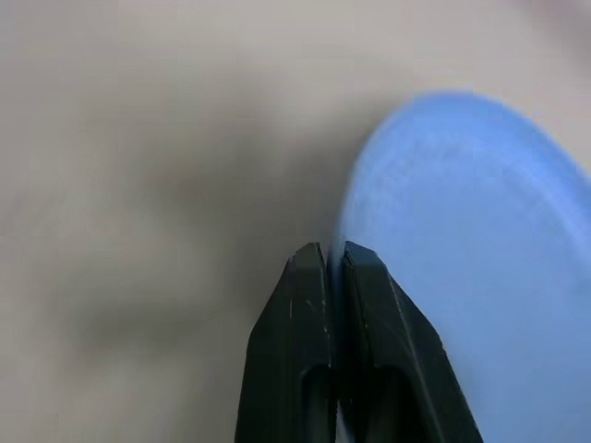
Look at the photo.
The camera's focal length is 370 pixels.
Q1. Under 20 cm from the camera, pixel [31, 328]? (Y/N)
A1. Y

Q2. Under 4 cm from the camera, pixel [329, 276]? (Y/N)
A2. N

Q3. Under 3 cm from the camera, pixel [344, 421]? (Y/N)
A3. N

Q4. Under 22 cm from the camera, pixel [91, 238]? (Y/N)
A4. Y

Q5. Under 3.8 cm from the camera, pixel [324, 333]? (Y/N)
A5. N

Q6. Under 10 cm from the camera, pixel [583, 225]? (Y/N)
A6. N

